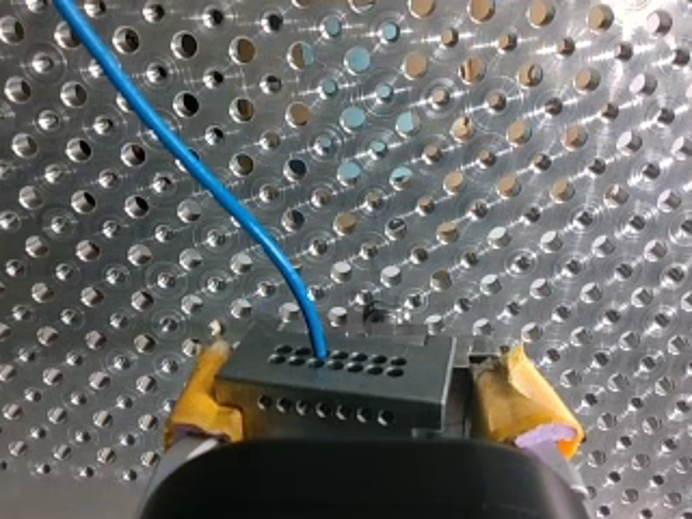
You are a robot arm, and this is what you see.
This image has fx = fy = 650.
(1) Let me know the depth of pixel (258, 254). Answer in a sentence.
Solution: The distance from the camera to pixel (258, 254) is 25.9 cm.
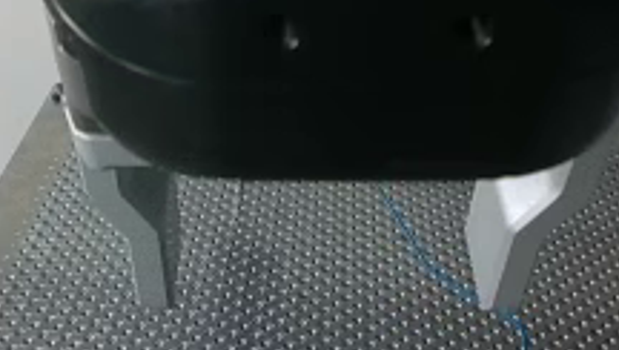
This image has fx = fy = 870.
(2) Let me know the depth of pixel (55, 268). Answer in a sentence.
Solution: The distance from the camera to pixel (55, 268) is 79.7 cm.
